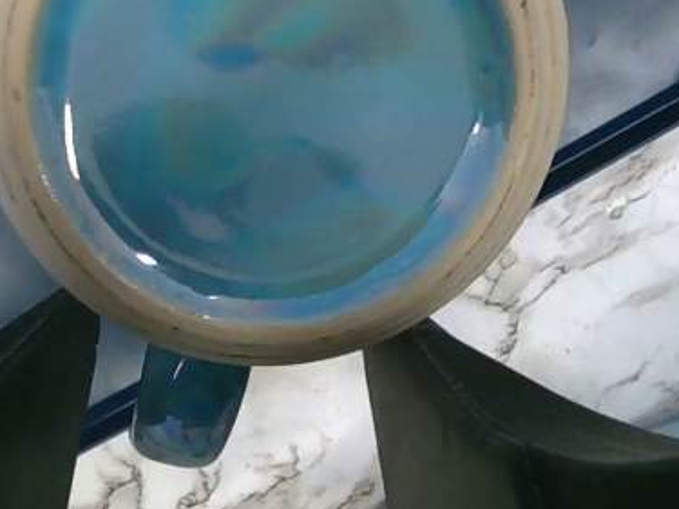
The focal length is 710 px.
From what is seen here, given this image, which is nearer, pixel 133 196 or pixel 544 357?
pixel 133 196

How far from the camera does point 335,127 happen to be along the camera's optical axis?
95mm

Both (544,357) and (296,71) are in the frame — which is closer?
(296,71)

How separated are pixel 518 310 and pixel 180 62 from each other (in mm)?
176

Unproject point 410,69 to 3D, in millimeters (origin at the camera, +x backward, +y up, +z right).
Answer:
(-94, 25, 9)

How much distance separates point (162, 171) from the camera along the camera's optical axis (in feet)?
0.31

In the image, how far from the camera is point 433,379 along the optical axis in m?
0.10

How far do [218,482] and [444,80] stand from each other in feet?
0.64

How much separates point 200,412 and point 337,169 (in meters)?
0.06

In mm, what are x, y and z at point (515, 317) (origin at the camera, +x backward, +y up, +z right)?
(-241, -20, 57)

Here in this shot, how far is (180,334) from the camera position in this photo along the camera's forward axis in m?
0.10

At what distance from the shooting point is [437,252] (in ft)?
0.34

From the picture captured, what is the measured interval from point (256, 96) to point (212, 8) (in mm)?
13

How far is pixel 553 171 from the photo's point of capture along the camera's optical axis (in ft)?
0.73

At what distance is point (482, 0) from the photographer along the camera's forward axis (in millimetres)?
91

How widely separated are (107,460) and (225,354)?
0.526 feet

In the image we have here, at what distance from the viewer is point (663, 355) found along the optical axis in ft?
0.83

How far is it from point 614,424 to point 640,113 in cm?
16.3

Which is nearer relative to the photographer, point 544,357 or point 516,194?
point 516,194

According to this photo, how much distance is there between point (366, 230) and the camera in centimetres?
10.1

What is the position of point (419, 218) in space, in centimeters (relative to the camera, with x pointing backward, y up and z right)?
(-10.1, 0.5, 1.1)
